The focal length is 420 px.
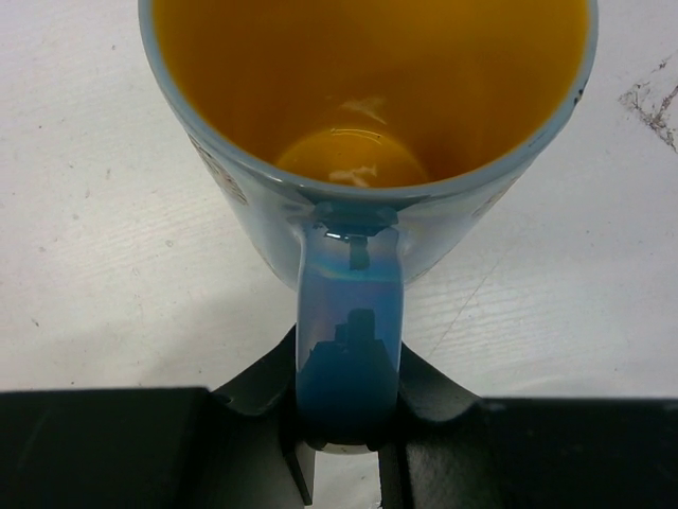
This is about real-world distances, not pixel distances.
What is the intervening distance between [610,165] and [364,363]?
17.6 cm

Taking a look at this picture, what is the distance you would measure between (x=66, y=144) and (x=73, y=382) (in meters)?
0.126

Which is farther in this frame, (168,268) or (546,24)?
(168,268)

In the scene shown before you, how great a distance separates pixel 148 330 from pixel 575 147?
0.228 meters

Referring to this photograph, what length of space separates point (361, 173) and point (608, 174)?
117 mm

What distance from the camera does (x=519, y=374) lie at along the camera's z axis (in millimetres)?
209

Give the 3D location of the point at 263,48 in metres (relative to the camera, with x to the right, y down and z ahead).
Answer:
(-0.023, -0.059, 0.115)

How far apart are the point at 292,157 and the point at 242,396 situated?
111 mm

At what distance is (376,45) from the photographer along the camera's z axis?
0.129 metres

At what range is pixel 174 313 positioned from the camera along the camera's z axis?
0.703 ft

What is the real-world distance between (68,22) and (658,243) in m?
0.296

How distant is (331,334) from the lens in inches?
2.90

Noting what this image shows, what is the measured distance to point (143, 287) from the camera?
0.699ft

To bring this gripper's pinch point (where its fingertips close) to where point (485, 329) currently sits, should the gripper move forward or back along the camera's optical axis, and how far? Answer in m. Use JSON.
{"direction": "forward", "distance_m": 0.056}

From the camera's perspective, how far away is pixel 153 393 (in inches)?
1.35

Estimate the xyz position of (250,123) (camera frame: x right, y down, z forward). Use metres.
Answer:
(-0.031, -0.043, 0.131)

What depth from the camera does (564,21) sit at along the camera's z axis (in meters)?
0.080

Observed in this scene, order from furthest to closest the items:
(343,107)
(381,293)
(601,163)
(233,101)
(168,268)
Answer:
(168,268) → (601,163) → (343,107) → (233,101) → (381,293)

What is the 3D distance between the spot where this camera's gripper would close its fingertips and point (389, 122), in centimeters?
7.4

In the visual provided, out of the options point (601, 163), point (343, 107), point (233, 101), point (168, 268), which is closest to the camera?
point (233, 101)

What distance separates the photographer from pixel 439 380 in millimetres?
88

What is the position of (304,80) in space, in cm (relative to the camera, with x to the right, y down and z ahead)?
(-1.5, -6.1, 14.0)

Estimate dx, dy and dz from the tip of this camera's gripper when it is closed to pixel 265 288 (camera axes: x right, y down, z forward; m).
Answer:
(-0.040, -0.004, 0.059)

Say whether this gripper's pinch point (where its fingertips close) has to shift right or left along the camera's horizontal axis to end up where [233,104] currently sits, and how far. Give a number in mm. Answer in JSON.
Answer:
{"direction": "left", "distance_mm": 30}

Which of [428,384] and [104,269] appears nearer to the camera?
[428,384]

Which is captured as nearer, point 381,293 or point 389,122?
point 381,293

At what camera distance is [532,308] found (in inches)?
7.98
